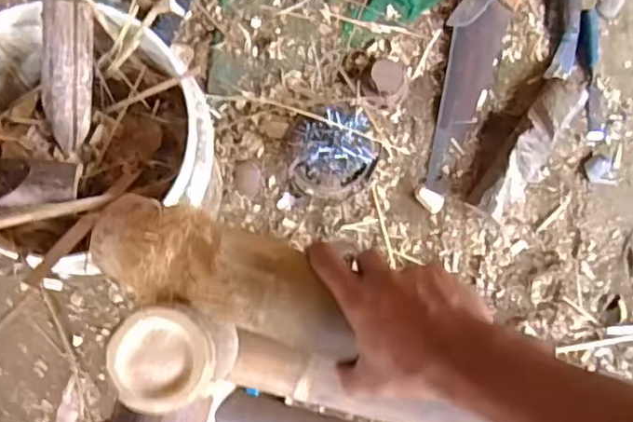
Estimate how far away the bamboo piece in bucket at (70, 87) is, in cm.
70.0
